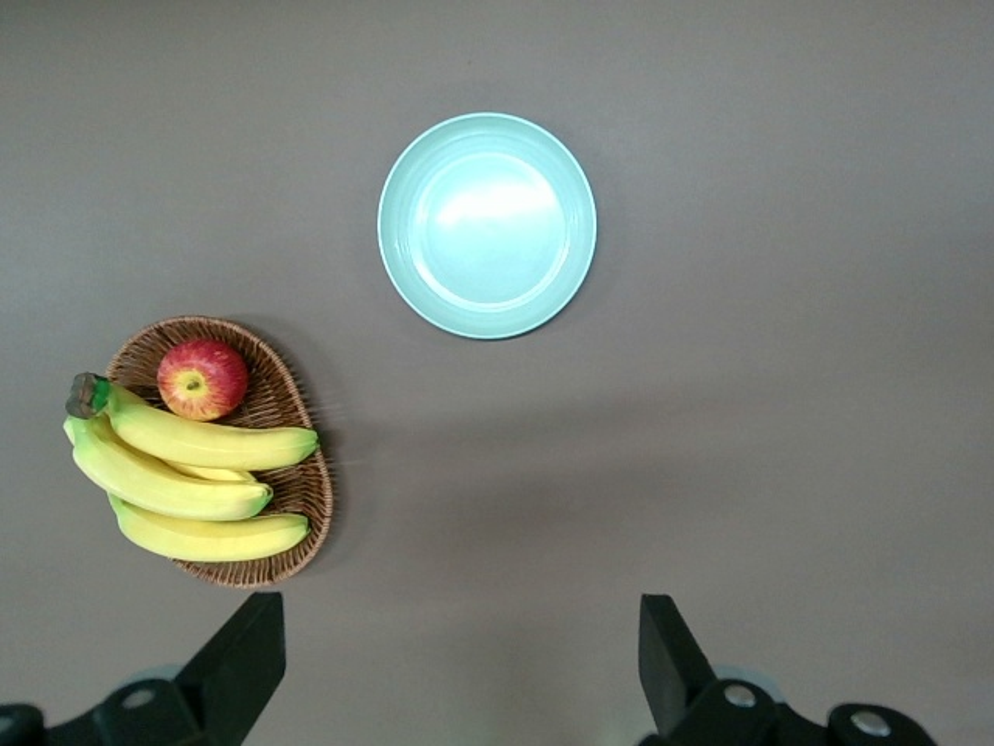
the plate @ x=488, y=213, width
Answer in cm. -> 19.5
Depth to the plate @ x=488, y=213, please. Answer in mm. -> 553
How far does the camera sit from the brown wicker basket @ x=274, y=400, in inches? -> 23.0
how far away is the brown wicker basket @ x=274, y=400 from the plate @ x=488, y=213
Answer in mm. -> 273
